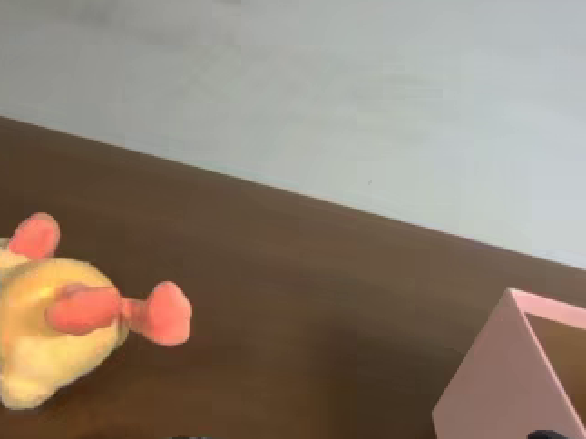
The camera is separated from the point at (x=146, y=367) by 34 centimeters.
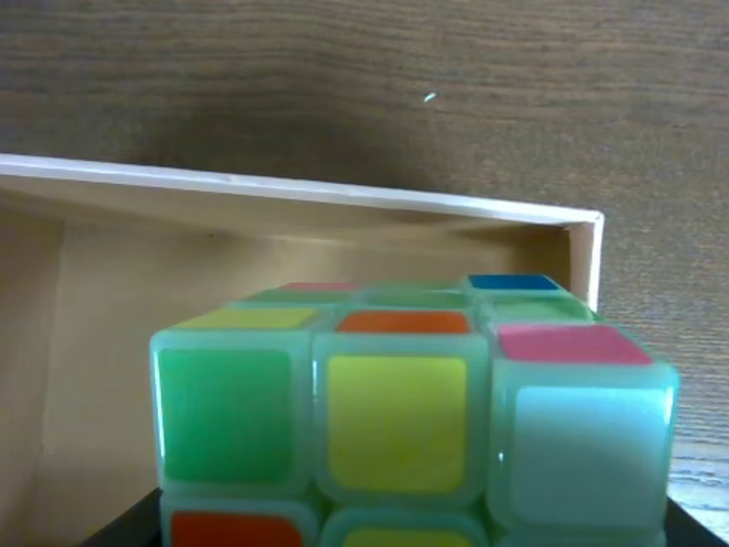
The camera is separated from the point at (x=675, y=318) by 20 centimeters.
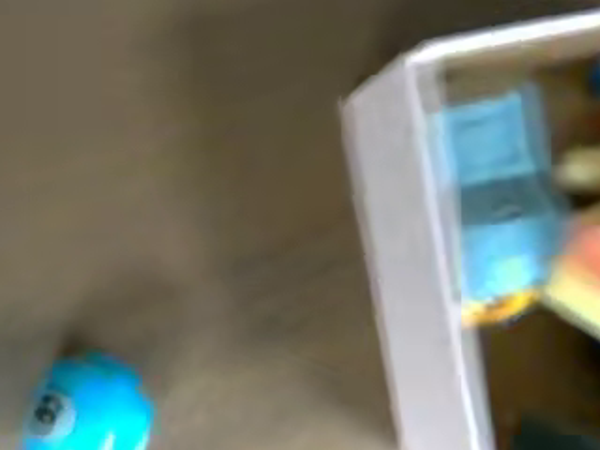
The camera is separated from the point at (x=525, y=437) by 9 centimeters.
